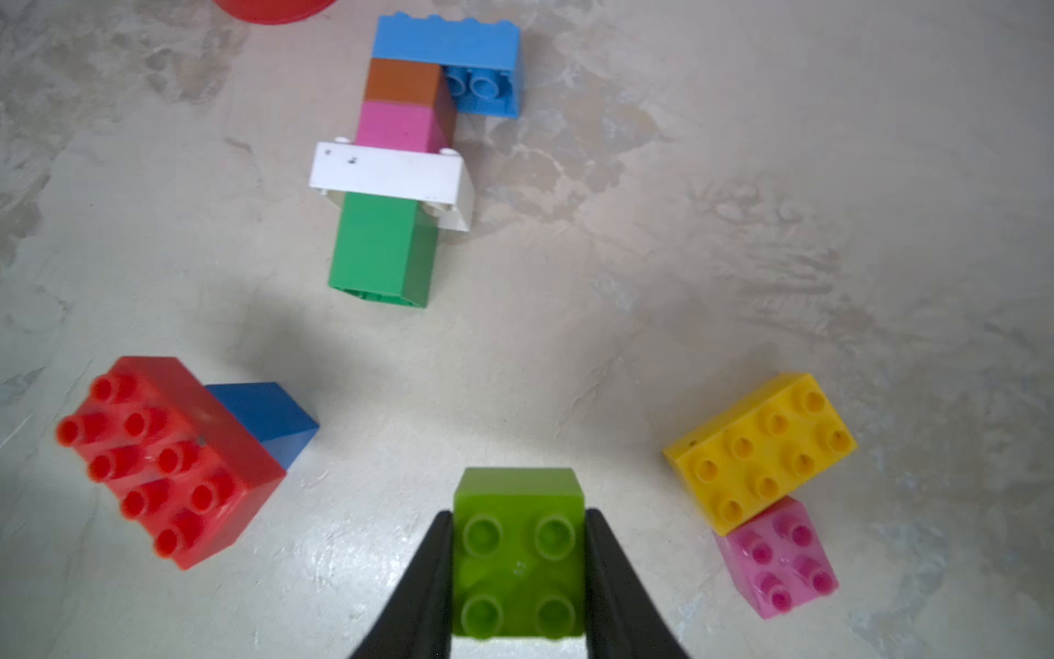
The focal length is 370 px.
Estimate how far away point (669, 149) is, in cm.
18.4
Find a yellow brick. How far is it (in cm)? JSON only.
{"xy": [777, 437], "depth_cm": 14.7}
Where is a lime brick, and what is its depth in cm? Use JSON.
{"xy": [517, 509], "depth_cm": 8.8}
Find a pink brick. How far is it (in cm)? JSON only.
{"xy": [774, 554], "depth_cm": 14.6}
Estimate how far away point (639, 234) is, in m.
0.18
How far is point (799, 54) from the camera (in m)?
0.19
